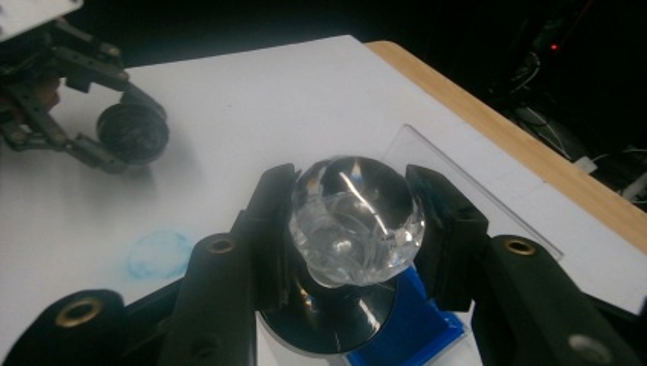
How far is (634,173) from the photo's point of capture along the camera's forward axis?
1395mm

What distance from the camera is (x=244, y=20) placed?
0.672 meters

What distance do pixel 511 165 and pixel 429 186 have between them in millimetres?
355

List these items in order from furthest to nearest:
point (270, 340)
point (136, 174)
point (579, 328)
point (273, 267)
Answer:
point (136, 174), point (270, 340), point (273, 267), point (579, 328)

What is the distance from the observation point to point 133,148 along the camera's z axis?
11.19 inches

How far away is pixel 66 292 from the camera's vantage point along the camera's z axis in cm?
23.3

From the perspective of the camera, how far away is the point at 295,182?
9.6cm

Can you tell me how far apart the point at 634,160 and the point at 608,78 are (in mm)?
382

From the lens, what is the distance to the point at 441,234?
79 millimetres

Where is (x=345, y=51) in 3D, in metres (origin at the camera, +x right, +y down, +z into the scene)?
(0.037, -0.215, 0.541)

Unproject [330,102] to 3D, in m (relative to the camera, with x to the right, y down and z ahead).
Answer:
(0.010, -0.104, 0.433)

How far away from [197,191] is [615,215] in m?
0.457

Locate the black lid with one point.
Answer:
[133, 133]

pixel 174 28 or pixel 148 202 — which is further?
pixel 174 28

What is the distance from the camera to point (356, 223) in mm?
86

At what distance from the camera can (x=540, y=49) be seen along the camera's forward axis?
163.3 centimetres

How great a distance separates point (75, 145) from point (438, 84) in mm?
490

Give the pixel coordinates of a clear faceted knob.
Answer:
(354, 218)

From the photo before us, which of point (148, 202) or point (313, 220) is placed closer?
point (313, 220)
